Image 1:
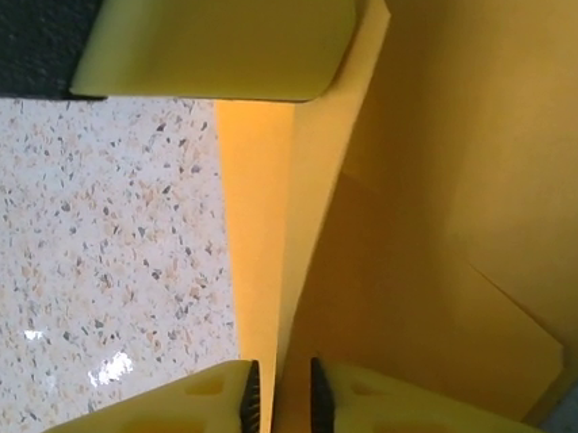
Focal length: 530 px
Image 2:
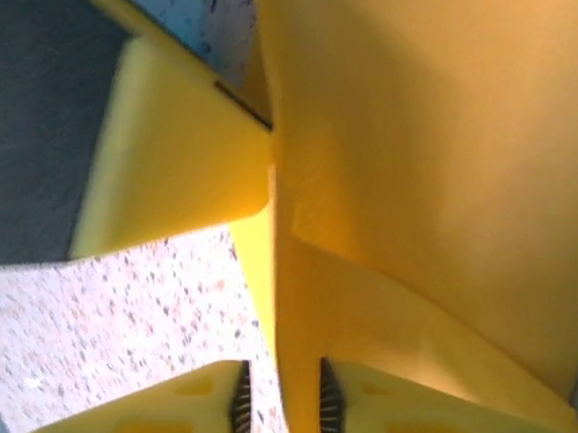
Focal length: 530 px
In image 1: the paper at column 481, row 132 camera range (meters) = 0.087
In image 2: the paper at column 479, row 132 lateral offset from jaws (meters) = right 0.035
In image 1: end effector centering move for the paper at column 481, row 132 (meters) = right 0.032, then up 0.042
